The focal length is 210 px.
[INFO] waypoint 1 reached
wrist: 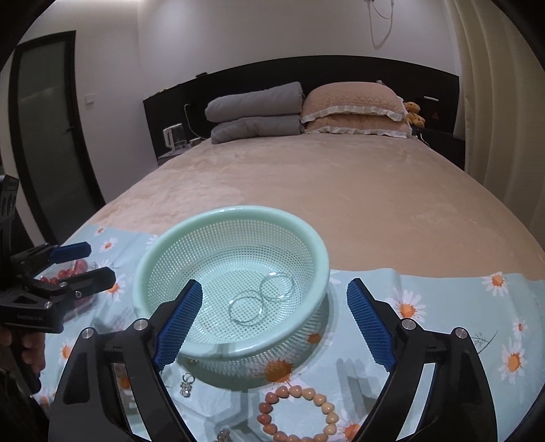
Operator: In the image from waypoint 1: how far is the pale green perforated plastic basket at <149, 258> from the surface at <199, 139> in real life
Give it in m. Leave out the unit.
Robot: 1.591
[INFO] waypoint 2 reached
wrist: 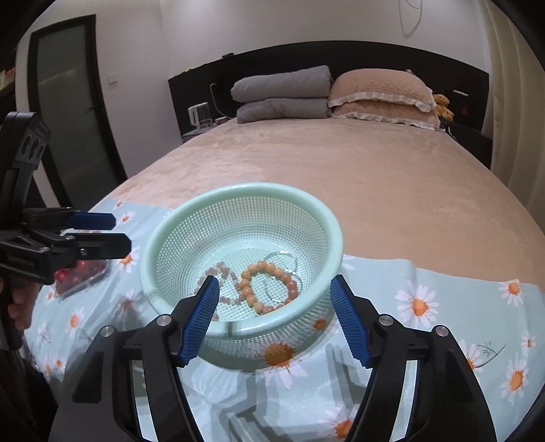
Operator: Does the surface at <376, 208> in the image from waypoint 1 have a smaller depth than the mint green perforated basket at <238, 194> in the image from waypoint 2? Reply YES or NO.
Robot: NO
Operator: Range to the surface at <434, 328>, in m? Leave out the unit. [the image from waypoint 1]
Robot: 0.158
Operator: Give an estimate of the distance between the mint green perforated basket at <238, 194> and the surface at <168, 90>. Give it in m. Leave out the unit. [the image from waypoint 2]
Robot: 2.283
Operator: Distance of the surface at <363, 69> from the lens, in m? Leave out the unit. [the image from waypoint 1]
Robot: 1.122
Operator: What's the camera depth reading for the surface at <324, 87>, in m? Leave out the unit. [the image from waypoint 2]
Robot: 0.993
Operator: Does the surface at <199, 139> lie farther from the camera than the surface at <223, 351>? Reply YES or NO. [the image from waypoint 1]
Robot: YES
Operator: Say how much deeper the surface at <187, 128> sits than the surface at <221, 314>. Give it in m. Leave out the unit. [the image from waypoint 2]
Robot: 1.734
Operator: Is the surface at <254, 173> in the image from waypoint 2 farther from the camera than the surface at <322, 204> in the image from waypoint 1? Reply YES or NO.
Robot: YES
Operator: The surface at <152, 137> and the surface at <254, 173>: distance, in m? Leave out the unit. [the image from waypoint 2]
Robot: 1.835
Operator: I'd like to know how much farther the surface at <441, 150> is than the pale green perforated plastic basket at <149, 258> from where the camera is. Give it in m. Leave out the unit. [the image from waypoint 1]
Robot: 0.826
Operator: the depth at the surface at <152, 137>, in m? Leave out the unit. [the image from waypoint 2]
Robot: 1.708
